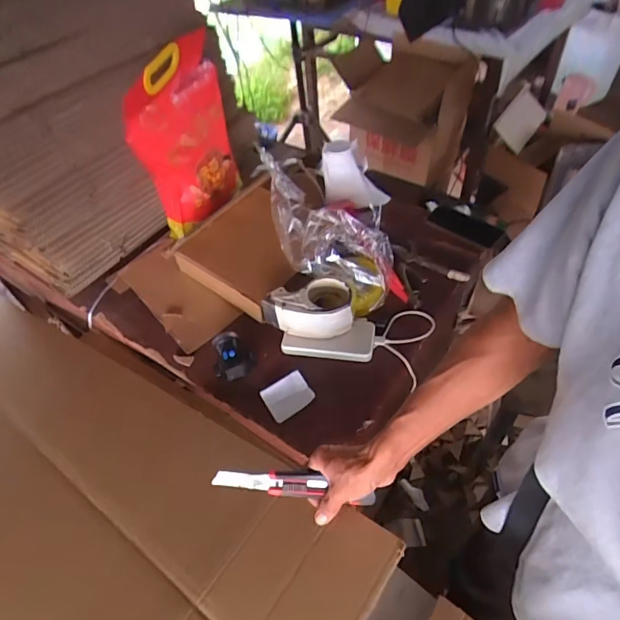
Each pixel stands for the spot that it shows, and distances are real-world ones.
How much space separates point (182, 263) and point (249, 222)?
169 millimetres

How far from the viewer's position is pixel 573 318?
1.070 ft

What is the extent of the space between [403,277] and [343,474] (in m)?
0.477

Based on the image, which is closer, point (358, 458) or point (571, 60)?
point (358, 458)

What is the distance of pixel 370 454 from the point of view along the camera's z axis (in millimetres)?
522

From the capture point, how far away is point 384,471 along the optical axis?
52.2 centimetres

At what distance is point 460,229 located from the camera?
100.2 cm

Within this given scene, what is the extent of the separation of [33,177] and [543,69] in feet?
6.971

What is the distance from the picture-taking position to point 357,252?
0.908m

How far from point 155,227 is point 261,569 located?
80.6 centimetres

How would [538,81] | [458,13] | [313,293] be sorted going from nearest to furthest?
[313,293] → [458,13] → [538,81]

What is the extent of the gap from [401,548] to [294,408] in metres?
0.278

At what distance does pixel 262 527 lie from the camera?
22.70 inches

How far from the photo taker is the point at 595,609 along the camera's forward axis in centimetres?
41.6

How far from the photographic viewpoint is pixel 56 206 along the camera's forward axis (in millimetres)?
880

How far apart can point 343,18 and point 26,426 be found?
1928 mm

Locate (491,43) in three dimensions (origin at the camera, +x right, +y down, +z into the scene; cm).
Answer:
(60.3, -88.8, 149.6)

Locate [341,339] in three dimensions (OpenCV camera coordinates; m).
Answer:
(0.057, 0.053, 0.820)

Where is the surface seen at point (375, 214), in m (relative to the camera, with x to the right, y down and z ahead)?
(0.151, -0.218, 1.033)

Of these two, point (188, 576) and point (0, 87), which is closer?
point (188, 576)

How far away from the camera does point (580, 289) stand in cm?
30.9

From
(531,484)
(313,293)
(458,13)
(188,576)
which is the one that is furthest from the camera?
(458,13)

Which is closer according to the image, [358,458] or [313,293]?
[358,458]
